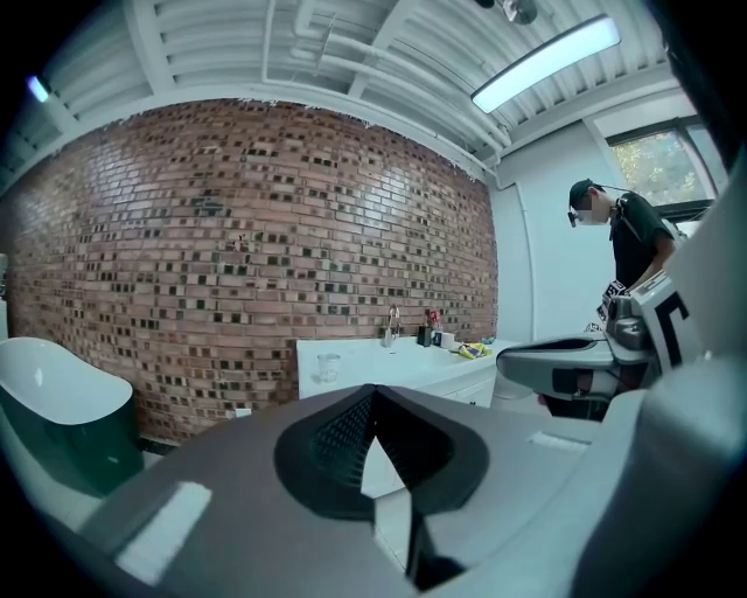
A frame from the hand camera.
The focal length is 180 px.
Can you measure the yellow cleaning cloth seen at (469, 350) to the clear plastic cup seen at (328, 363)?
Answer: 0.737 m
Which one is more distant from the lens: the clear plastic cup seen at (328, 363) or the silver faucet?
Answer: the silver faucet
